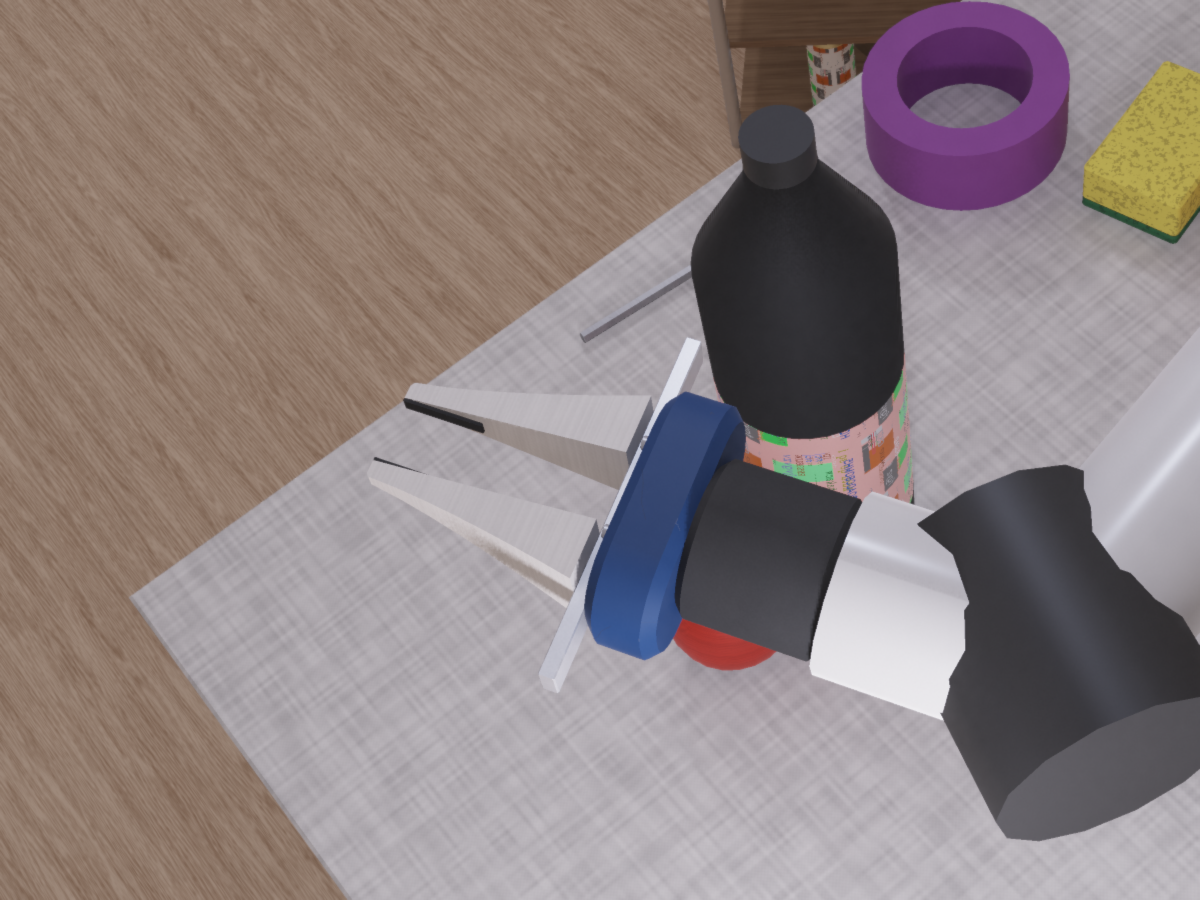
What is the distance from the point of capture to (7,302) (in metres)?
2.436

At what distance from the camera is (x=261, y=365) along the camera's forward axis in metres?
2.318

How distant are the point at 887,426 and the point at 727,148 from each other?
59.37 inches

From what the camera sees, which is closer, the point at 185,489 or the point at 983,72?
the point at 983,72

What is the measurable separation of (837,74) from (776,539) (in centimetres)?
173.0

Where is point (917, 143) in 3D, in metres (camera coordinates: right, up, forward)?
(0.176, 0.170, 1.105)

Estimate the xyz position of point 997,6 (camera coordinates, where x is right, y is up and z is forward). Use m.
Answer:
(0.229, 0.256, 1.148)

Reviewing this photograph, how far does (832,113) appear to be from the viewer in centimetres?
118.9

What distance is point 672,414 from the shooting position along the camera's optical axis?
653mm

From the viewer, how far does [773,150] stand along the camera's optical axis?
77.7 cm

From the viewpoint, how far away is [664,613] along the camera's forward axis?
641 millimetres

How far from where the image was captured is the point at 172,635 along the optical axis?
1.073 m

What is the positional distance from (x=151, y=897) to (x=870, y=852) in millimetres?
1217

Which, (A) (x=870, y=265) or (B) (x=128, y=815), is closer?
(A) (x=870, y=265)

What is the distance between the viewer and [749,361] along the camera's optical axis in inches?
33.38

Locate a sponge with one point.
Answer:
(1152, 158)

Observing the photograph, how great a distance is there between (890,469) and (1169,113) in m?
0.313

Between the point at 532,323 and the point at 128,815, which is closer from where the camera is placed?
the point at 532,323
